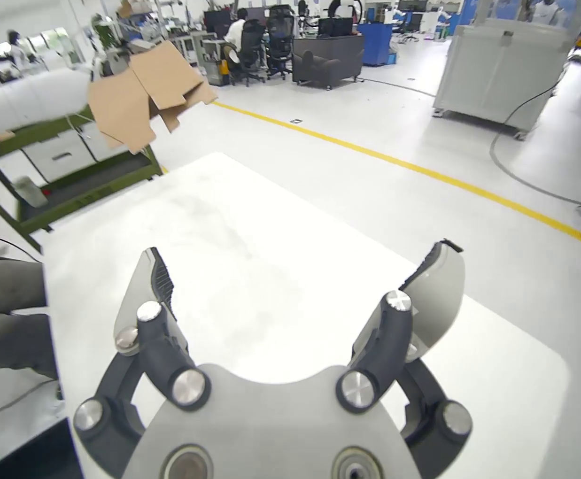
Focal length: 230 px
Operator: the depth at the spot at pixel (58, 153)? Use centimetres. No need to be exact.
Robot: Estimated at 123 cm.
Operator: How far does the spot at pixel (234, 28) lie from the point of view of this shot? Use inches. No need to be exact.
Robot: Estimated at 131 in.
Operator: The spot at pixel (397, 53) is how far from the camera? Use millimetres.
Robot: Somewhere near 4433 mm.
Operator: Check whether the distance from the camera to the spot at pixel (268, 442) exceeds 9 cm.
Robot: no
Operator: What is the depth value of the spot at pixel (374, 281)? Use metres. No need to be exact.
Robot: 0.43 m.
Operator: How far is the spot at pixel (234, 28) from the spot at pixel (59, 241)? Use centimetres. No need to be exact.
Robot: ~437 cm
